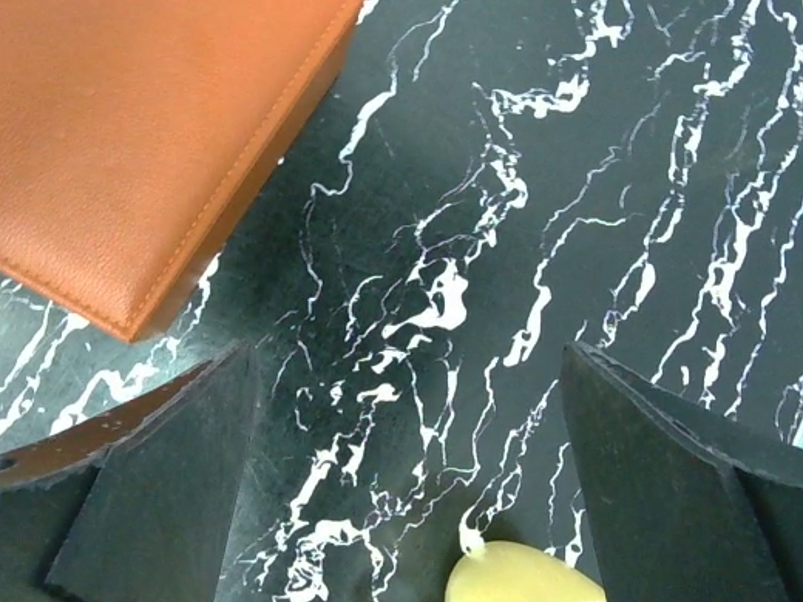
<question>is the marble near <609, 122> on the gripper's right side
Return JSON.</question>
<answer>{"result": true}</answer>
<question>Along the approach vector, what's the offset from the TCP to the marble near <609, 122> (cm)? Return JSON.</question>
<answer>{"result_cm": 23.4}</answer>
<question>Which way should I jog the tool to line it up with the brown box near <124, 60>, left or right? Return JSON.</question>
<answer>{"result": "left"}</answer>
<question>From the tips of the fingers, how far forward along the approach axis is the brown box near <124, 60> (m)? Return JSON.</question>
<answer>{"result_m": 0.125}</answer>
